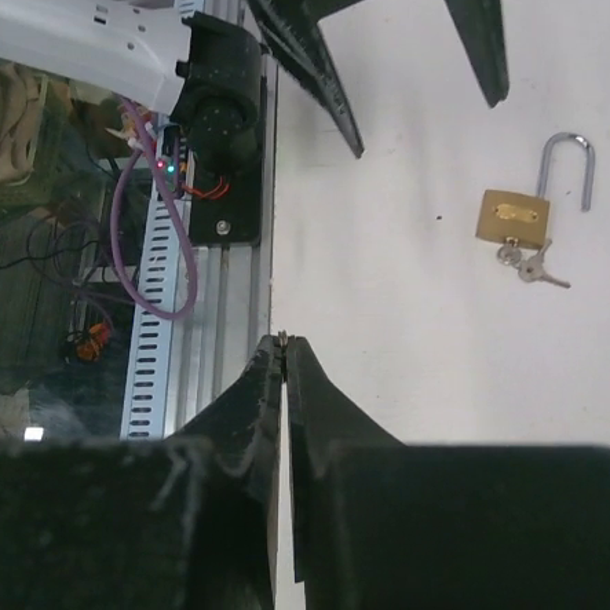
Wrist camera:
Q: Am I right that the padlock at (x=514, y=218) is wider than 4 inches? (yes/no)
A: No.
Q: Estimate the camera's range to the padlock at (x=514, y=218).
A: 18.4 inches.
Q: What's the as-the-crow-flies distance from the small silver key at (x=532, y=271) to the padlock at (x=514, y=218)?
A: 1.9 inches.
